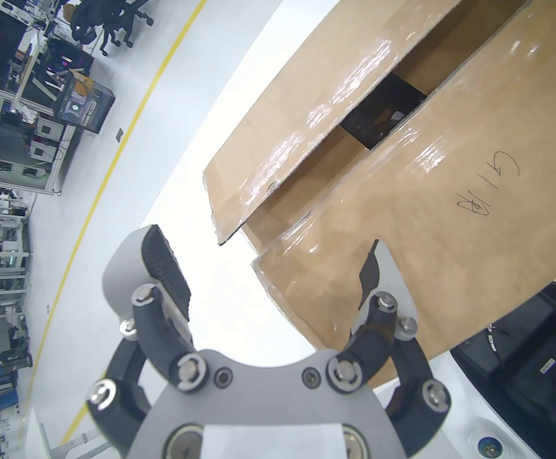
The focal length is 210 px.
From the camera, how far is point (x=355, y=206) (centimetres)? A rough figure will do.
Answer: 13 centimetres
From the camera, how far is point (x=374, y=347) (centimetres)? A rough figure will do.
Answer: 7 centimetres
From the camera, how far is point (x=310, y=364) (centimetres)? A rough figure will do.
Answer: 6 centimetres
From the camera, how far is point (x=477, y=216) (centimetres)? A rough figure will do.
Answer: 11 centimetres
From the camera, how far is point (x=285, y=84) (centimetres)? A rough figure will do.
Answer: 17 centimetres
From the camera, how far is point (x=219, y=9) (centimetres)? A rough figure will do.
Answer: 146 centimetres
